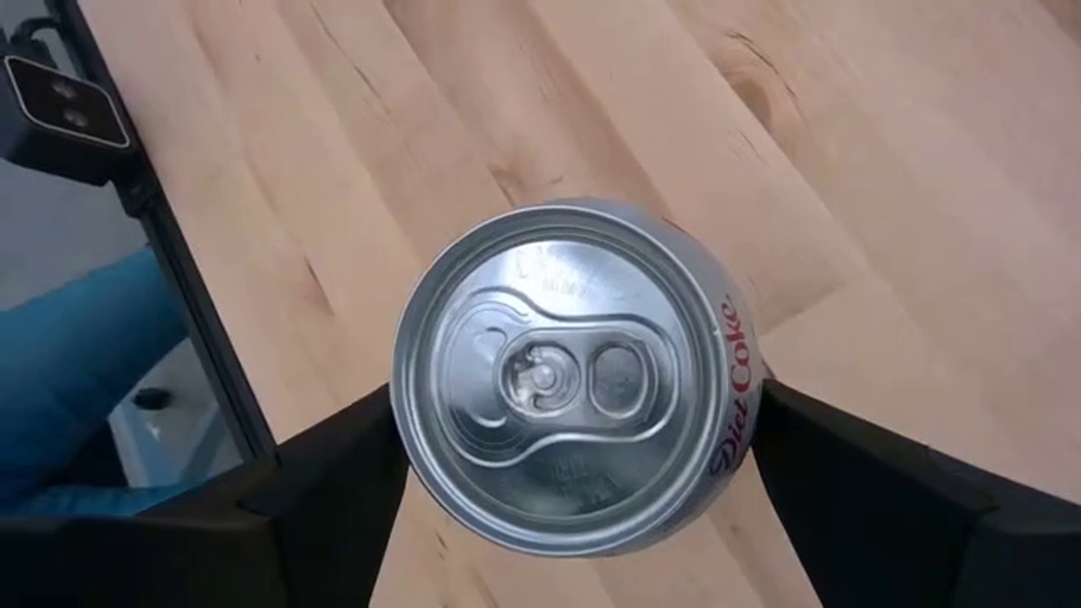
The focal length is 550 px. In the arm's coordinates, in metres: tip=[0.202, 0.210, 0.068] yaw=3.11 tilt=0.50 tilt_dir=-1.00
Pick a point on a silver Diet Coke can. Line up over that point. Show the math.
Silver Diet Coke can: pixel (575, 380)
Where the gripper would land: (589, 399)
Error right in the image ≈ 0.004 m
Error up in the image ≈ 0.006 m
Image right, in the arm's axes = (cos(yaw), sin(yaw)) = (cos(3.11), sin(3.11)) = (-1.000, 0.032)
Image up, in the arm's axes = (-sin(yaw), cos(yaw)) = (-0.032, -1.000)
Move = error right * image right + error up * image up = 0.004 * (-1.000, 0.032) + 0.006 * (-0.032, -1.000) = (-0.004, -0.006) m
Goal = tip + move = (0.202, 0.210) + (-0.004, -0.006) = (0.198, 0.204) m
Distance to move = sqrt((-0.004)^2 + (-0.006)^2) = 0.007 m
Already lined up (within 0.02 m)? 0.007 < 0.02, so yes
